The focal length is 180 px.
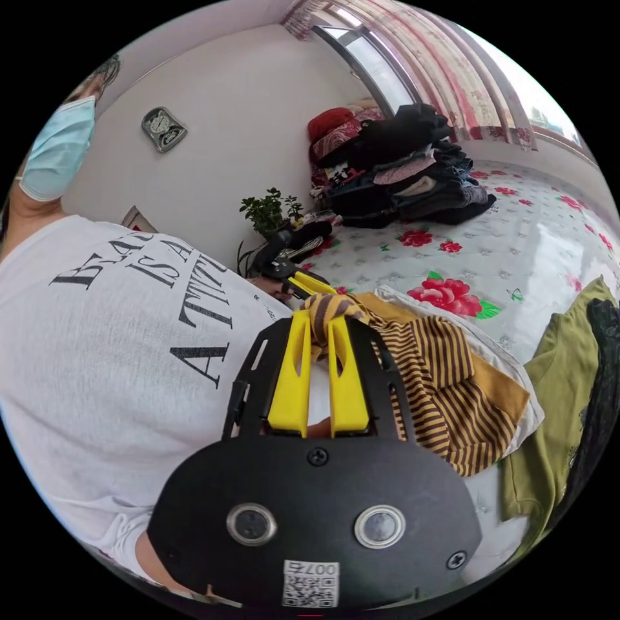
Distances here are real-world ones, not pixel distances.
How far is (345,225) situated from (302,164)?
105.6cm

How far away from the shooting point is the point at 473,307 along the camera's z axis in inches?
14.92

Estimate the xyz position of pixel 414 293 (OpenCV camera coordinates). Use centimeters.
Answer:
(33.5, -6.6, 52.3)

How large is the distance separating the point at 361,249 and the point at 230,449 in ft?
3.07

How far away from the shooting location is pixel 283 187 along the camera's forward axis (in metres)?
1.55

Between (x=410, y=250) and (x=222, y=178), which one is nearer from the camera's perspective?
(x=410, y=250)

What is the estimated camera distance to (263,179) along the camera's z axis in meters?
1.42

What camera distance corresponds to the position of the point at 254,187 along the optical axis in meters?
1.43

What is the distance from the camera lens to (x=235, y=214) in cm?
147.6

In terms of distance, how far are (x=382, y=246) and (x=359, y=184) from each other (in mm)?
394

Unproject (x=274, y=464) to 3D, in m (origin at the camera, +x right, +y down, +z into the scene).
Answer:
(-0.010, 0.044, 0.042)

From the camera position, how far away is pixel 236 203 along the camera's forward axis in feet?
4.69

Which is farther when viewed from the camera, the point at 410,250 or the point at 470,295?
the point at 410,250

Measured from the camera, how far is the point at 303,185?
1.62 metres

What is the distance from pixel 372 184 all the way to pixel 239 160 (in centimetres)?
130.5

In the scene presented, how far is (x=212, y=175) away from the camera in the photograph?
119.3 cm

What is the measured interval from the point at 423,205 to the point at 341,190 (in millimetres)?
482

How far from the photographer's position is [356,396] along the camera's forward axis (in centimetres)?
6.6

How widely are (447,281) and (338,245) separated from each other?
2.190 ft

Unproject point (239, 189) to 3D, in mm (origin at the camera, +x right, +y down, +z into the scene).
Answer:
(-662, -1154, 1373)

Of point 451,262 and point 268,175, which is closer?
point 451,262

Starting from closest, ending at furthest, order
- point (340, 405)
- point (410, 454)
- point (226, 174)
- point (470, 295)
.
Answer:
point (410, 454)
point (340, 405)
point (470, 295)
point (226, 174)

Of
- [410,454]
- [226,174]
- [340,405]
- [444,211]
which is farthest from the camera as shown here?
[226,174]
